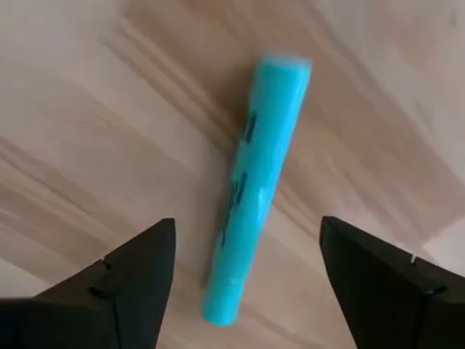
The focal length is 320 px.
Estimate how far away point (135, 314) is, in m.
0.070
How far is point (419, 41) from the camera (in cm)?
12.2
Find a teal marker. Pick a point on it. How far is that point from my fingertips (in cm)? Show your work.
Where the fingertips would meet: at (252, 230), depth ≈ 10.9 cm
Teal marker: at (282, 71), depth ≈ 10.9 cm
Ahead = object depth − fingertip depth = 10.9 − 10.9 = 0.0 cm
Right of the fingertips ≈ 1.0 cm
Down from the fingertips ≈ -5.4 cm
Straight-line distance = √(ahead² + right² + down²) = √(0.0² + 1.0² + (-5.4)²) = 5.5 cm
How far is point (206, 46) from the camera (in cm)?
11.5
